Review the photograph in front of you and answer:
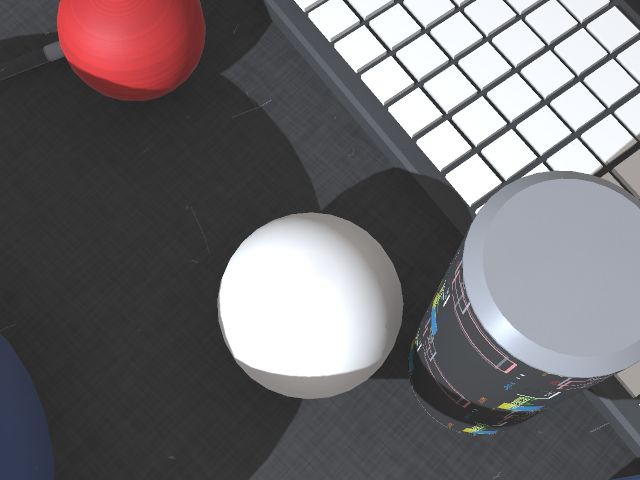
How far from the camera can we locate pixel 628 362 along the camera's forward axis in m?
0.193

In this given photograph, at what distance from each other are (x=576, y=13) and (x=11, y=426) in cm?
28.2

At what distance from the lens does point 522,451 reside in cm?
31.3

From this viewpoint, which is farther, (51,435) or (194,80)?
(194,80)

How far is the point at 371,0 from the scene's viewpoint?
36.1cm

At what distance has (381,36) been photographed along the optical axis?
35.6cm

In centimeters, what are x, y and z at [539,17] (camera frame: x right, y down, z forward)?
(9.6, -9.7, 35.8)

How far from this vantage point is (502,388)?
0.733 ft

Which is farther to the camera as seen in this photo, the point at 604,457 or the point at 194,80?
the point at 194,80

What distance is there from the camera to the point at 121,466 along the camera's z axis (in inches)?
12.22

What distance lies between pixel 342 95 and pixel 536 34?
0.089 meters

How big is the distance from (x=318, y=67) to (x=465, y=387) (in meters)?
0.170

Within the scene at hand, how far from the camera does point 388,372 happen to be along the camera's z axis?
0.323 meters

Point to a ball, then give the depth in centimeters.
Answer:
(310, 305), 26.4 centimeters

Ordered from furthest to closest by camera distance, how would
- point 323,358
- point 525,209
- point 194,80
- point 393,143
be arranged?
point 194,80
point 393,143
point 323,358
point 525,209

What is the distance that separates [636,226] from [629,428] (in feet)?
0.431

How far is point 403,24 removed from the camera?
0.357 m

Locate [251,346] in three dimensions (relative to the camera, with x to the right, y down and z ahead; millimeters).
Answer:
(-23, 35, 273)
